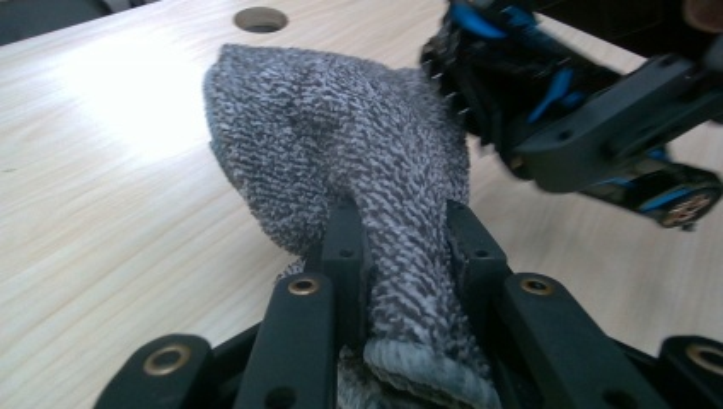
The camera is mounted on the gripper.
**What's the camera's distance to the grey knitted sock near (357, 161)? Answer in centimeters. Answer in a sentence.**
The grey knitted sock near (357, 161) is at a depth of 9.1 centimeters.

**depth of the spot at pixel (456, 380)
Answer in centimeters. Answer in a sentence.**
The spot at pixel (456, 380) appears at a camera distance of 6.6 centimeters.

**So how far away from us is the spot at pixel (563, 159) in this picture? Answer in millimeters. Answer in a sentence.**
The spot at pixel (563, 159) is at a depth of 96 millimeters.

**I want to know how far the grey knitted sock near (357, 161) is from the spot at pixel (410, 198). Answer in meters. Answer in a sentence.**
The 3D distance between the grey knitted sock near (357, 161) and the spot at pixel (410, 198) comes to 0.016 meters.

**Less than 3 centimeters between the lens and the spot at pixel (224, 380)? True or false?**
False

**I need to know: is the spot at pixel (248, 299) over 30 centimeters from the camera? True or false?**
False

